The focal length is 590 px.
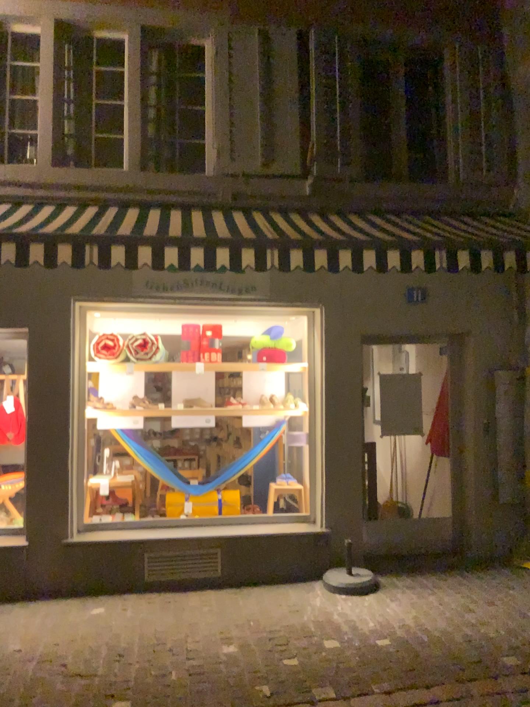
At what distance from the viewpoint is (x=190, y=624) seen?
4230mm

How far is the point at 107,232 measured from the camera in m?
4.10

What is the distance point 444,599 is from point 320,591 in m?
0.96

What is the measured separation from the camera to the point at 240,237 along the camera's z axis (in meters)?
4.18

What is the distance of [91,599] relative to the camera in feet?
15.8

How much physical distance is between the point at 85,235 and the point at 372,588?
3.47 meters

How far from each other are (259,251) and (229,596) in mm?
2787

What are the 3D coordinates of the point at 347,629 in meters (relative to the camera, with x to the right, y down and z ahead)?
(0.58, 1.95, 4.06)

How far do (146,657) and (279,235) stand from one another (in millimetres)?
2967

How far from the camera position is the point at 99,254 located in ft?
12.4

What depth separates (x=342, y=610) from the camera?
4375 millimetres

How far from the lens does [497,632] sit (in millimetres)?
3982

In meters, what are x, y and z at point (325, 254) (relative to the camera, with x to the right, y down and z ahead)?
(0.42, -0.62, 4.02)

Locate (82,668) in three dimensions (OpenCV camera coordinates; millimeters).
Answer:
(-1108, 1972, 3621)

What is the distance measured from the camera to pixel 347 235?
4.38 metres

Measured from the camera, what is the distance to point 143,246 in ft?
12.7
